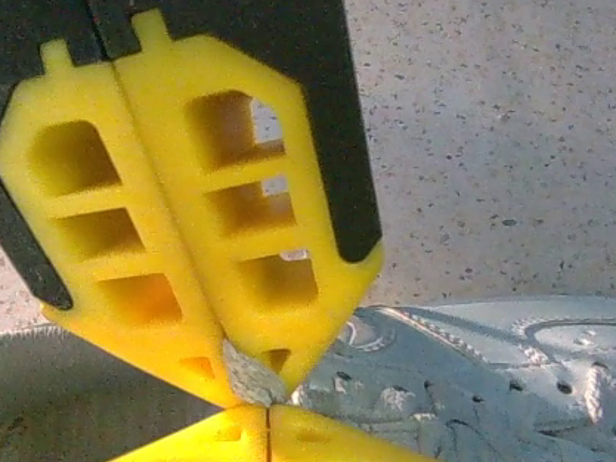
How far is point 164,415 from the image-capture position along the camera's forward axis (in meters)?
0.204

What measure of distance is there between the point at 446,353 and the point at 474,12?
223 millimetres

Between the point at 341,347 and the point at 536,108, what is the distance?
7.44 inches

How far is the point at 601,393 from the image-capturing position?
153 mm

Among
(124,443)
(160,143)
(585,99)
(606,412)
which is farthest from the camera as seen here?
(585,99)

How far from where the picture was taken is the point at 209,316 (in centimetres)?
8.5

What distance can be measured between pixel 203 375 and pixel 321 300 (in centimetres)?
2.5

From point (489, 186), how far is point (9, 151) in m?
0.228

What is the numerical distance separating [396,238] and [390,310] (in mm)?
75

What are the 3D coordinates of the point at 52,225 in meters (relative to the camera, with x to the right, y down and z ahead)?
(-0.035, -0.001, 0.076)

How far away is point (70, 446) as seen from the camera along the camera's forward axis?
193mm

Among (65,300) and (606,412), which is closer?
(65,300)

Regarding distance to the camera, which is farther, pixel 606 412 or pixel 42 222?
pixel 606 412

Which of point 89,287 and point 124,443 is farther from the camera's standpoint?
point 124,443

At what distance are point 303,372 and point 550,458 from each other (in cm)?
7.6

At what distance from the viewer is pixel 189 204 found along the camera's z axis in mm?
74

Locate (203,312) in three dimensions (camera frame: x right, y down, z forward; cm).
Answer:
(-1.5, 1.2, 8.4)

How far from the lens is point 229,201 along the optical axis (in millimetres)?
78

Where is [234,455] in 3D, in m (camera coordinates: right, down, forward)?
(-0.009, 0.028, 0.073)

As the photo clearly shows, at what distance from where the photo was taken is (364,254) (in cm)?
7.9

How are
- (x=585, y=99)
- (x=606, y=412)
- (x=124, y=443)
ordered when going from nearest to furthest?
(x=606, y=412) → (x=124, y=443) → (x=585, y=99)

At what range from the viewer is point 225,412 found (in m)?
0.086

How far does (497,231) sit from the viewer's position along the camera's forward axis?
0.254 meters
